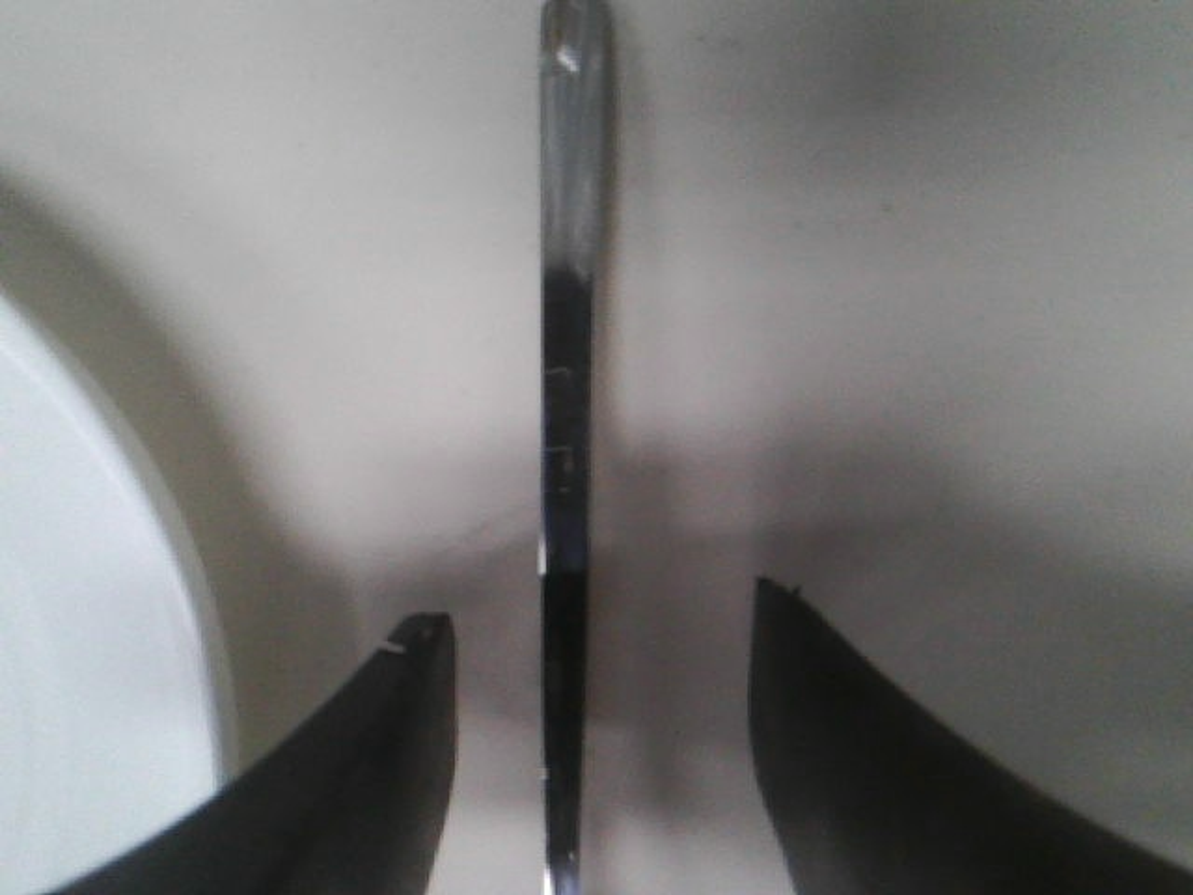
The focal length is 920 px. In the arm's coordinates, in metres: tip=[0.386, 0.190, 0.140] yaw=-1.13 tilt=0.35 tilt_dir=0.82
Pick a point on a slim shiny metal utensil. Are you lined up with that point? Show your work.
Slim shiny metal utensil: pixel (573, 64)
Going straight down, the gripper lands at: (629, 640)
Gap right in the picture ≈ -0.006 m
Gap up in the picture ≈ 0.081 m
Picture right, in the arm's axes = (cos(yaw), sin(yaw)) = (cos(-1.13), sin(-1.13)) = (0.427, -0.904)
Picture up, in the arm's axes = (-sin(yaw), cos(yaw)) = (0.904, 0.427)
Move = gap right × picture right + gap up × picture up = -0.006 × (0.427, -0.904) + 0.081 × (0.904, 0.427) = (0.071, 0.040) m
New position = tip + move = (0.386, 0.190) + (0.071, 0.040) = (0.457, 0.230) m
Length of the move = √(0.071² + 0.040²) = 0.081 m
Lined up (within 0.02 m)? 0.081 ≥ 0.02, so no
